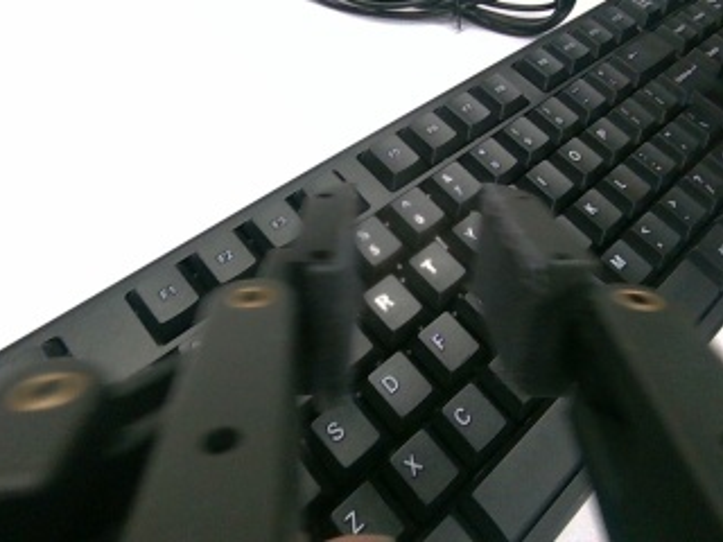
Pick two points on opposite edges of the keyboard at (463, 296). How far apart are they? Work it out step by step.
True size ≈ 12.9 cm
Edges: (371, 137), (582, 500)
Apparent size = √((582 - 371)² + (500 - 137)²) = 420 px
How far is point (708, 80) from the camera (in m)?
0.21
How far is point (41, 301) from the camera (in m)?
0.15
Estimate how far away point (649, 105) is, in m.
0.20
